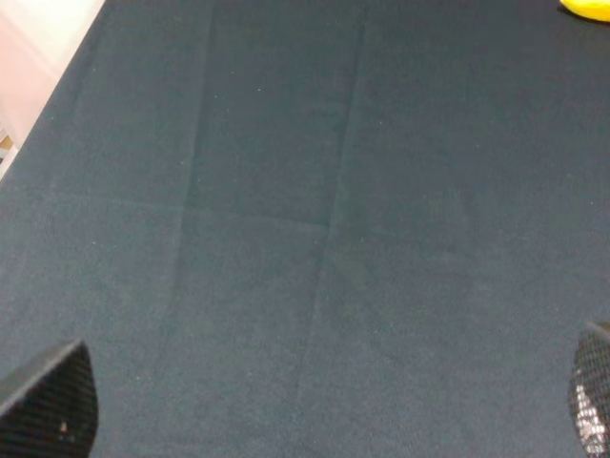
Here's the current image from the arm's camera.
<question>Work out how far the surface at (293,405) is from the camera's viewpoint. (Unit: cm)</question>
<answer>33.9</answer>
<question>Work out how far the surface at (489,92) is from the camera's viewpoint. (Unit: cm)</question>
<answer>46.9</answer>
<question>Work out how far the surface at (157,220) is from the camera's viewpoint. (Unit: cm)</question>
<answer>39.8</answer>
<question>Work out how far the surface at (390,110) is from the camera's viewpoint. (Unit: cm)</question>
<answer>45.5</answer>
<question>Work out how far the surface at (221,252) is from the camera's viewpoint. (Unit: cm)</question>
<answer>38.7</answer>
<question>Work out how far the surface at (46,51) is from the camera's viewpoint. (Unit: cm)</question>
<answer>57.1</answer>
